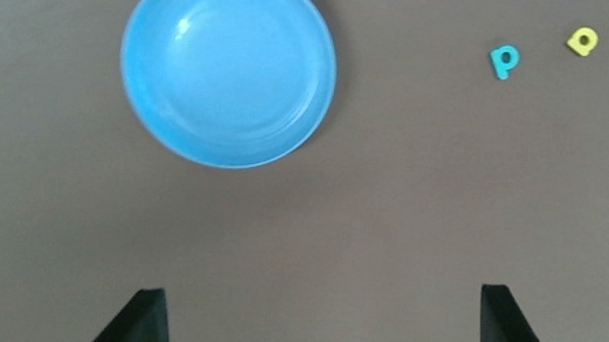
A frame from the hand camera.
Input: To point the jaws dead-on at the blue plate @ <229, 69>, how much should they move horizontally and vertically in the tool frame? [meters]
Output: left: 0.117m, then up: 0.058m
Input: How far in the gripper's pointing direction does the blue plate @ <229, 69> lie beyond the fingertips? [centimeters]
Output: about 35.6cm
